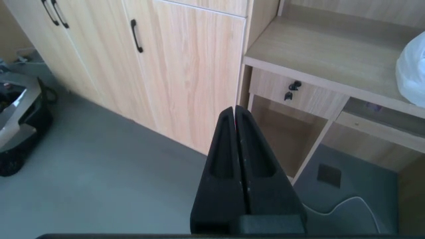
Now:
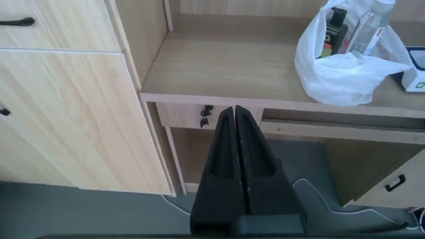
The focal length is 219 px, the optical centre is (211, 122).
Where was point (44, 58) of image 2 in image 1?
[187, 11]
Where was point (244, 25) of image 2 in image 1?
[349, 24]
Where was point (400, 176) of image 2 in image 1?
out of view
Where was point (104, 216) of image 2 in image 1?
[170, 161]
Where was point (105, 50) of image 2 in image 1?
[233, 13]
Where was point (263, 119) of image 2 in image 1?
[344, 109]
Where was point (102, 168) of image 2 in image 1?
[184, 118]
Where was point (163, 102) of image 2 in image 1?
[259, 68]
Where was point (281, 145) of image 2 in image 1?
[345, 158]
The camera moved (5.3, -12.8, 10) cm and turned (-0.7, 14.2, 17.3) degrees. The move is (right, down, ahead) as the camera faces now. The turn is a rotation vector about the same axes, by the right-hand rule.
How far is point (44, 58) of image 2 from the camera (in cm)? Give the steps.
In image 1: (187, 11)
Lens distortion: small
Without the rotation = (187, 11) rotated by (0.7, -14.2, -17.3) degrees = (93, 20)
Shift in x = 93 - 44 = 49 px
Pixels from centre = 93 - 211 = -118 px
Depth = (focal length * move right - pixels from centre * move ahead) / shift = (219 * 5.3 - (-118) * 10) / 49 = (1160.7 - (-1180)) / 49 = 2340.7 / 49 = 47.8 cm
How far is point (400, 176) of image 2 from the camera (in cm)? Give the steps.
In image 1: out of view, so can't triangulate
Depth ~ 79.1 cm
